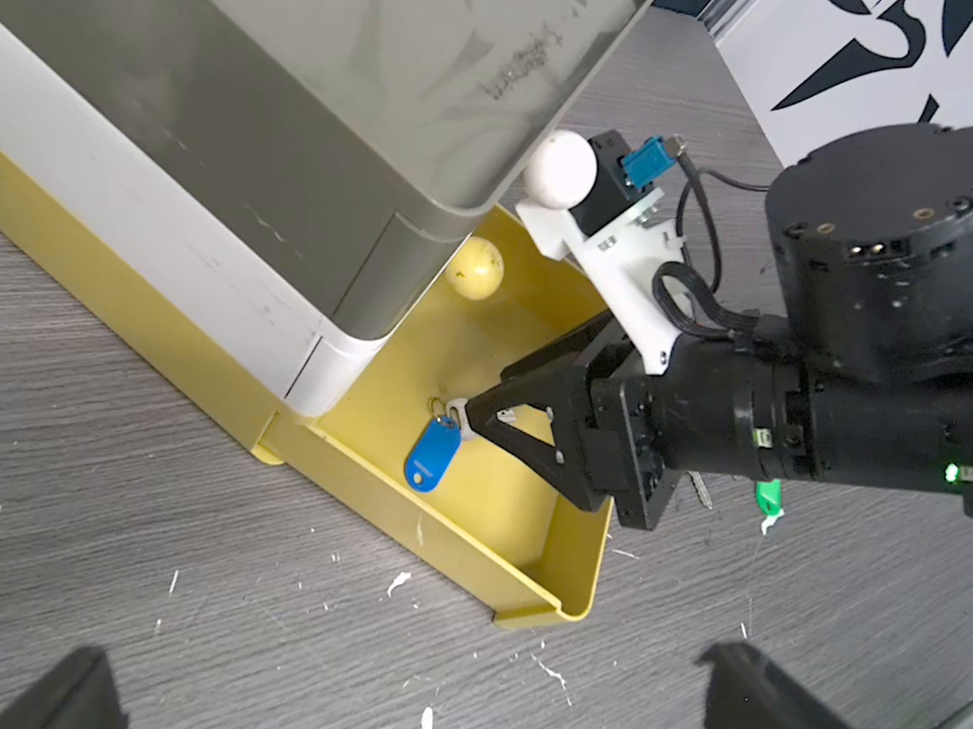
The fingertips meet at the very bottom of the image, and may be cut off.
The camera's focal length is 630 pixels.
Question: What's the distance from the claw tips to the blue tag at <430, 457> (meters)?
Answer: Approximately 0.27 m

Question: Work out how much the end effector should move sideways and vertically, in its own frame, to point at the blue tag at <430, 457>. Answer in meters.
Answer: Right by 0.02 m and down by 0.14 m

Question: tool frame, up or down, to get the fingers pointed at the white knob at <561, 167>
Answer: Up

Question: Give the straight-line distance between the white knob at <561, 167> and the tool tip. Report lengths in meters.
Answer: Approximately 0.21 m

